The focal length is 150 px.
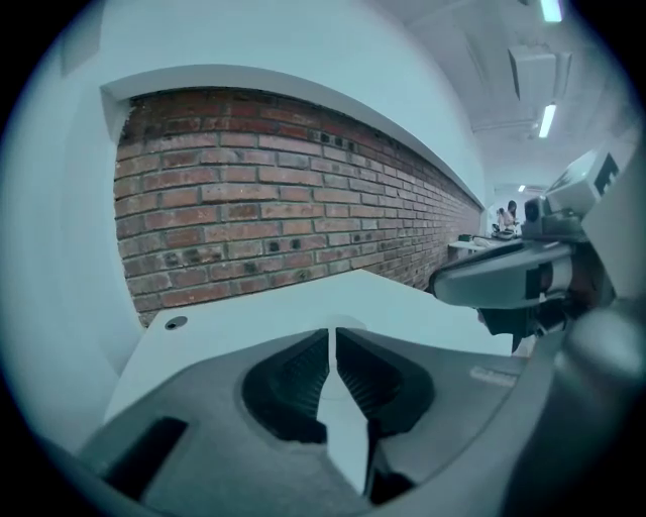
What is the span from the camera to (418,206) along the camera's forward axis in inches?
37.13

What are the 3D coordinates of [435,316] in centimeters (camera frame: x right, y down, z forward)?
(27.6, 14.8, 32.3)

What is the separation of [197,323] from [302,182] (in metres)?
0.55

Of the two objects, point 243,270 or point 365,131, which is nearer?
point 243,270

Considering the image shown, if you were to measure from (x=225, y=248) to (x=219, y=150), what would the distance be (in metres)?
0.30

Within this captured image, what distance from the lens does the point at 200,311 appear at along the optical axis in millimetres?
360

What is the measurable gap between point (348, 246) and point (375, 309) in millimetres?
338

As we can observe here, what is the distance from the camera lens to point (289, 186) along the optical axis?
1.592ft

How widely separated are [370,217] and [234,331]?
696 millimetres

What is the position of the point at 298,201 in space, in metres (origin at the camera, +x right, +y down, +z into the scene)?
(-0.098, -0.200, 0.512)

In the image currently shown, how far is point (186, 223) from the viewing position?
343 mm

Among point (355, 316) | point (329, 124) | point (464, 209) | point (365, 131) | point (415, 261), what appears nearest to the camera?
point (355, 316)

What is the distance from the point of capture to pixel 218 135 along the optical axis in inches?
13.04

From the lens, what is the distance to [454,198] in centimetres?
140.1

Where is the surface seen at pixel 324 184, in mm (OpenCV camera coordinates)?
(-7, -285, 553)

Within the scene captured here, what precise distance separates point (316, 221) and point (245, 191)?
0.27m

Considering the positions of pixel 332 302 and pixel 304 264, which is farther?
pixel 304 264

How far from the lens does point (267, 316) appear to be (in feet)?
1.21

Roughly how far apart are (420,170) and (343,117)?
709mm

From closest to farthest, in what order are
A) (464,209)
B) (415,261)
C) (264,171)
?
(264,171), (415,261), (464,209)

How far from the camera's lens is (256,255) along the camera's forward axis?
1.550ft

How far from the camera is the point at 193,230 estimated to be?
35.8 centimetres

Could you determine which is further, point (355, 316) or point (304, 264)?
point (304, 264)
